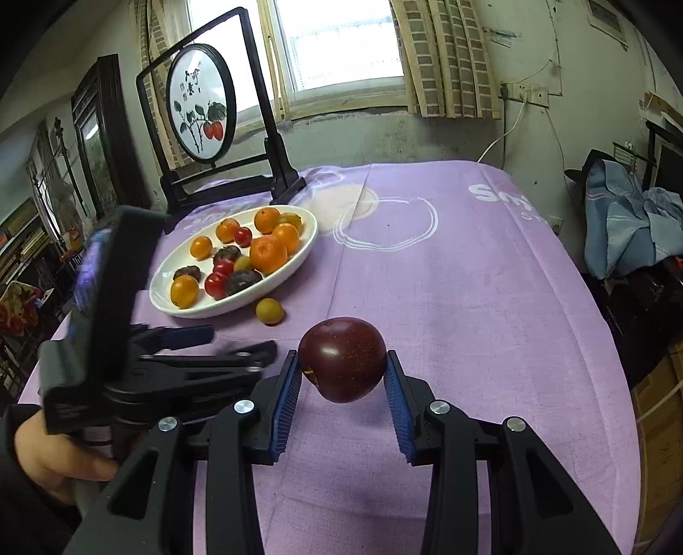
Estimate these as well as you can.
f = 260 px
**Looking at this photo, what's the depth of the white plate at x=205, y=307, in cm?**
Somewhere near 23.6 centimeters.

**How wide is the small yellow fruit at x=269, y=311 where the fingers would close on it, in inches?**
Probably around 1.1 inches.

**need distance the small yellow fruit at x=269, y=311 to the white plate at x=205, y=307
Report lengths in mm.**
Somewhere around 67 millimeters.

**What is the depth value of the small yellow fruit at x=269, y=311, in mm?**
Roughly 247 millimeters.

